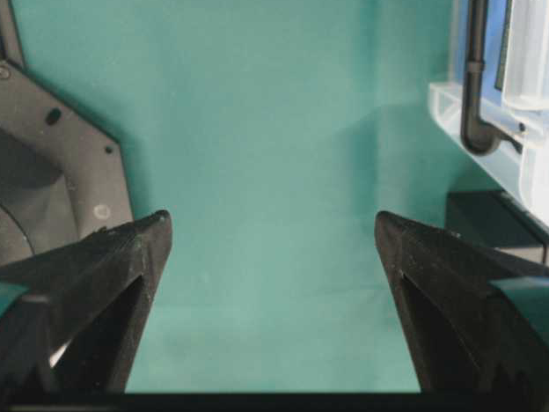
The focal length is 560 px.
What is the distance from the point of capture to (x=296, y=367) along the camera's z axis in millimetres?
471

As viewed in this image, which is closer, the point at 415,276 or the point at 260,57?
the point at 415,276

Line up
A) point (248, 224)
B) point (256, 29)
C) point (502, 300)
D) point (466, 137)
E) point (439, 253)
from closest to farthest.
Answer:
1. point (502, 300)
2. point (439, 253)
3. point (466, 137)
4. point (256, 29)
5. point (248, 224)

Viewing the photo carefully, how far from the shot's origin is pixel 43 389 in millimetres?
92

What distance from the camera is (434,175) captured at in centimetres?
40.8

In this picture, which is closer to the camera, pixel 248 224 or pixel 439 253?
pixel 439 253

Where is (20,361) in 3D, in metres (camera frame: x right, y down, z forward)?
(-0.041, 0.025, 0.089)

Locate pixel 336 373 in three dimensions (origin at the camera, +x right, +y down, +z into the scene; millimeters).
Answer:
(52, 142, 476)

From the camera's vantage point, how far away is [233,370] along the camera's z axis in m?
0.468

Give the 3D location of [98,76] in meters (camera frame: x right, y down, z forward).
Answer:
(-0.115, -0.085, 0.366)

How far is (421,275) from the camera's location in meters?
0.125

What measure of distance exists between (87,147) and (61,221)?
6.0cm

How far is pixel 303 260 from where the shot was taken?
1.408ft

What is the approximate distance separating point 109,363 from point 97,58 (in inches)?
11.01

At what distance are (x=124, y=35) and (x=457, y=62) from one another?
0.217m

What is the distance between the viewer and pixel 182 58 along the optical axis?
0.365 m

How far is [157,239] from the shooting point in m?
0.153

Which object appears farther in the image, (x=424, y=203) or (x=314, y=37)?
(x=424, y=203)

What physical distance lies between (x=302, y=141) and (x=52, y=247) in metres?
0.190

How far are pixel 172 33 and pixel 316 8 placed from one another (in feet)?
0.309

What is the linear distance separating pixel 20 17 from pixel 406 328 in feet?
1.058

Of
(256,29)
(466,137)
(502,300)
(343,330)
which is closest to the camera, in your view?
(502,300)

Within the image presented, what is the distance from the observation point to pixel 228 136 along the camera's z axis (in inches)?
15.26
